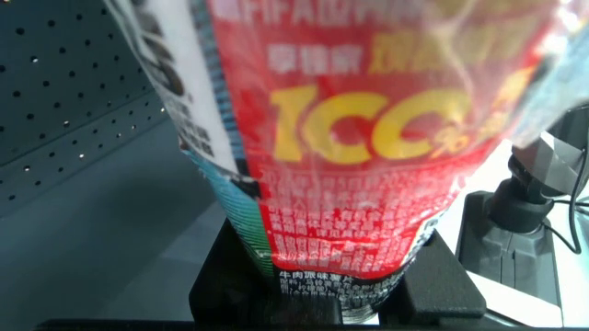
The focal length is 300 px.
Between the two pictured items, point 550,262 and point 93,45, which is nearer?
point 93,45

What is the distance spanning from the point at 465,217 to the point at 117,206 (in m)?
0.547

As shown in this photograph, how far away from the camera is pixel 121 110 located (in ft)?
1.210

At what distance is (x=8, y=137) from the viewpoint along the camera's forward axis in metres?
0.275

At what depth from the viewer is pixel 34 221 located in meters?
0.307

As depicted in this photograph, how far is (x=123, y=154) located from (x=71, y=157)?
6.0 cm

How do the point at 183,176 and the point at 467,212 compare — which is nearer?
the point at 183,176

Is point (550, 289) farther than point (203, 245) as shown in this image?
Yes

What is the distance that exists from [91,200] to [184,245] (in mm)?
121

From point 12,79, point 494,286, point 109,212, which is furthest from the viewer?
point 494,286

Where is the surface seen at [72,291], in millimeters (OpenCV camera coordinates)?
(-204, 111, 272)

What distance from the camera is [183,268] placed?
307mm

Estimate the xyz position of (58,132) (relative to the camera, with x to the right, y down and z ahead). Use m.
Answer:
(-0.249, -0.039, 0.313)

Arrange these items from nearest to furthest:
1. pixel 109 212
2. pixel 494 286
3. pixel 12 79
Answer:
pixel 12 79 < pixel 109 212 < pixel 494 286

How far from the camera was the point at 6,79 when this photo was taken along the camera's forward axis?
9.93 inches

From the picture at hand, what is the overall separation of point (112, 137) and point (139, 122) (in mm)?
40

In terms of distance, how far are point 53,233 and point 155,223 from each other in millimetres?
95

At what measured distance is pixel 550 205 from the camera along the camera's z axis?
0.471 meters

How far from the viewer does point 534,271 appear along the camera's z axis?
46.2cm

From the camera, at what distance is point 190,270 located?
1.005ft

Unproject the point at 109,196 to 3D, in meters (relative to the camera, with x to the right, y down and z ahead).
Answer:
(-0.214, 0.031, 0.345)

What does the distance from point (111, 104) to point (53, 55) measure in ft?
0.276

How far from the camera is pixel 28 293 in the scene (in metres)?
0.262
